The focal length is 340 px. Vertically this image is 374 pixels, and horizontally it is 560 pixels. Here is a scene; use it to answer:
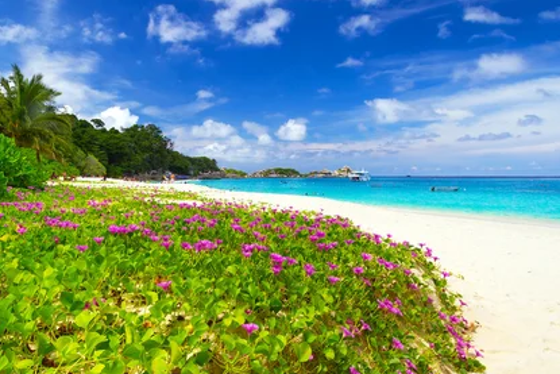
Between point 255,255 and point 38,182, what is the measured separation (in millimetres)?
8725

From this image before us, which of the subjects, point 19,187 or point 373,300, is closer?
point 373,300

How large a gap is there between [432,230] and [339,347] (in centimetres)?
1084

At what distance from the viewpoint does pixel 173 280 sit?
255 centimetres

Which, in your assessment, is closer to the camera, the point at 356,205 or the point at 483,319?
the point at 483,319

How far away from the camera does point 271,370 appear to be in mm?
2213

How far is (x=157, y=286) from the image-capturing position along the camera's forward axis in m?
2.62

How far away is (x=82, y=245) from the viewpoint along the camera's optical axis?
3324mm

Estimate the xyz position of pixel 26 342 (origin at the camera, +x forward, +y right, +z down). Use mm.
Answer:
(1723, -1409, 863)

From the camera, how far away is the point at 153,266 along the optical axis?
3.06 m

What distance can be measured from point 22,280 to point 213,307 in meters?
1.39

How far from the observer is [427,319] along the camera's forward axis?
4281mm

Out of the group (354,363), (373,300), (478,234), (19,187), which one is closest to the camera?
(354,363)

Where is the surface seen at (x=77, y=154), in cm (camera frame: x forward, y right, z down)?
(4010, -2584, -410)

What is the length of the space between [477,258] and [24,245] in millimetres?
8868

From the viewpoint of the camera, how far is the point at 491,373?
3.91 meters

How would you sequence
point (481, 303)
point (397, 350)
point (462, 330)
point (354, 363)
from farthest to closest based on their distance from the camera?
point (481, 303) > point (462, 330) > point (397, 350) > point (354, 363)

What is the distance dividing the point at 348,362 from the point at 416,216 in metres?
15.0

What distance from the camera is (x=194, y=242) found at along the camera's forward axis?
4.22 m

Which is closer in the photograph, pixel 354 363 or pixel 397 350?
pixel 354 363

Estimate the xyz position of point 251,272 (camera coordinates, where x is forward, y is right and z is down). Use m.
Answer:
(3.32, -0.30, 0.82)

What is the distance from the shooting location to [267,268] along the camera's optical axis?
11.5 feet

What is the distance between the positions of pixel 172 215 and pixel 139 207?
4.92 feet
